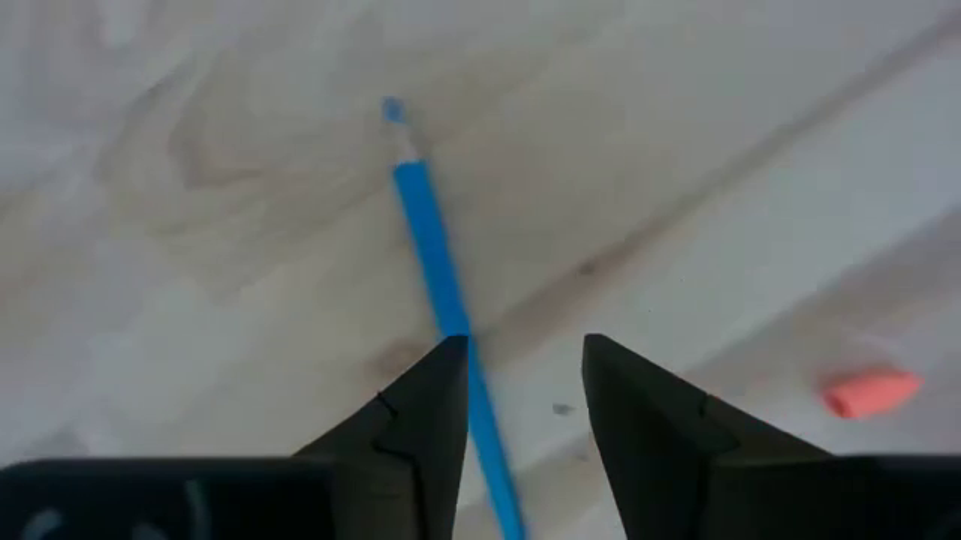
- Up or down in image to aim the jaws at the blue pencil: Up.
- the blue pencil offset from the jaw tips along pointing direction: 0.8 inches.
- TCP correction for the small orange-pink eraser: Right by 4.0 inches, down by 0.9 inches.
- L/R offset from the fingertips to the blue pencil: Left by 1.1 inches.
- gripper approach distance the small orange-pink eraser: 0.9 inches.
